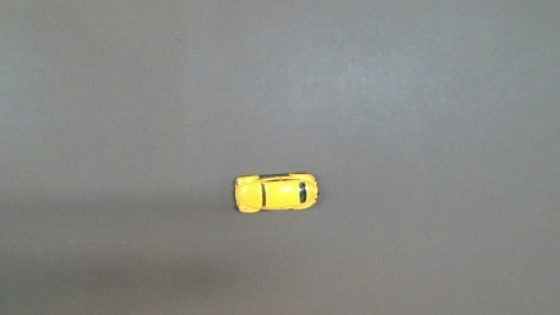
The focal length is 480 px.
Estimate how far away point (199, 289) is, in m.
0.651
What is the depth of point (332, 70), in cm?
60.0
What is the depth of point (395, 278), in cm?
64.1
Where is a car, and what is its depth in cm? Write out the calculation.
Location: (277, 194)
Endpoints: (234, 195), (317, 191)
Apparent span = √((317 − 234)² + (195 − 191)²) = 83 px
Physical span ≈ 10.4 cm
Depth = focal length × physical span / apparent span = 480 × 10.4 / 83 = 60.1 cm
